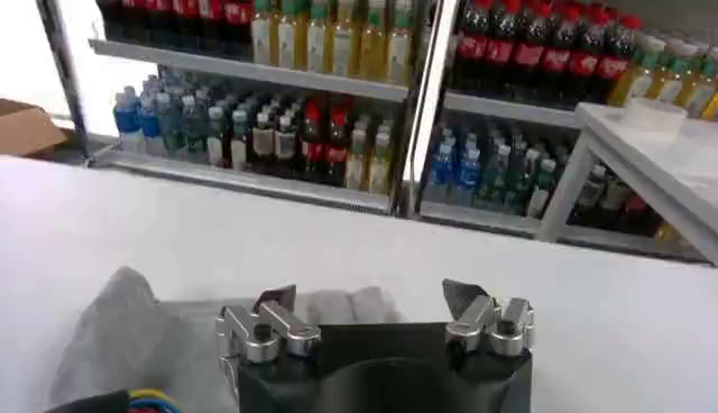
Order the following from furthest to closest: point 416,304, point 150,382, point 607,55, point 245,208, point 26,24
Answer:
1. point 26,24
2. point 607,55
3. point 245,208
4. point 416,304
5. point 150,382

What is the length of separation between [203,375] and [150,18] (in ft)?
3.653

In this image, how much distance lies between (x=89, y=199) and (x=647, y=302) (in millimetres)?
445

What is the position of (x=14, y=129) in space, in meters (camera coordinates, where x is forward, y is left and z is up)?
(1.584, 1.504, 0.360)

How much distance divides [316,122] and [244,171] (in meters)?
0.289

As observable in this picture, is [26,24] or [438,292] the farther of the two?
[26,24]

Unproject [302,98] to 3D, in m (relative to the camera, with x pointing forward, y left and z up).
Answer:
(1.236, 0.204, 0.383)

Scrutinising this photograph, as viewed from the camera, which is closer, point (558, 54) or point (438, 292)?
point (438, 292)

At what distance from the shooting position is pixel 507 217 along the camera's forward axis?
1.124 metres

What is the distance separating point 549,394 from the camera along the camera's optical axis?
0.663ft

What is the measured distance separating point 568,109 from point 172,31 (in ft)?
3.551

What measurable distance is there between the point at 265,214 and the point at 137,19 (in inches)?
39.89

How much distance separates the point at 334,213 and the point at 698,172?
56.3 cm

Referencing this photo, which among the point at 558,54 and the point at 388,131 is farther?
the point at 388,131

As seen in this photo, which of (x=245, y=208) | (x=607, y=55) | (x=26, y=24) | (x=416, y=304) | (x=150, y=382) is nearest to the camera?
(x=150, y=382)

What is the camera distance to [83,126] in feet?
3.536

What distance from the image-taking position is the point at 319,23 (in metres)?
0.945

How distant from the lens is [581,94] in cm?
96.7

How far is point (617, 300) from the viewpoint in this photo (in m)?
0.275

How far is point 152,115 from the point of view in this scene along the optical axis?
43.41 inches

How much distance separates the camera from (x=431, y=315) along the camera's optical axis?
0.239 m

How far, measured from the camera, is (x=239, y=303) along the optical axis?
0.229m

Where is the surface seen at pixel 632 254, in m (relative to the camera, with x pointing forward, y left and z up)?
(1.114, -0.814, -0.123)
